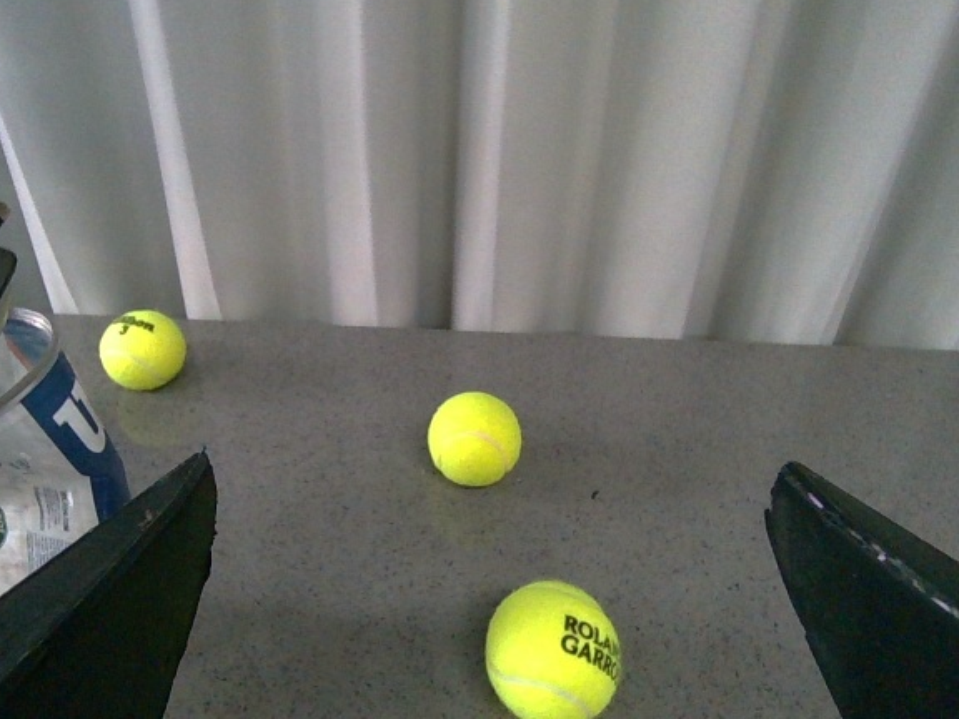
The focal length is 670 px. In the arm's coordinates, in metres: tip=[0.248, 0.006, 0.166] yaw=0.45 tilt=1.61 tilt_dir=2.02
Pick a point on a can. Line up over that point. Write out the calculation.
Can: pixel (27, 495)
Where the gripper would land: below the image
Gap right in the image ~ -0.168 m
Gap up in the image ~ 0.120 m
Image right, in the arm's axes = (cos(yaw), sin(yaw)) = (cos(0.45), sin(0.45)) = (0.900, 0.435)
Image up, in the arm's axes = (-sin(yaw), cos(yaw)) = (-0.435, 0.900)
Move = gap right * image right + gap up * image up = -0.168 * (0.900, 0.435) + 0.120 * (-0.435, 0.900) = (-0.203, 0.035) m
Target = tip + move = (0.248, 0.006) + (-0.203, 0.035) = (0.045, 0.041) m
Distance to move = sqrt((-0.203)**2 + 0.035**2) = 0.206 m
Lined up before the move (within 0.02 m)? 0.206 >= 0.02, so no
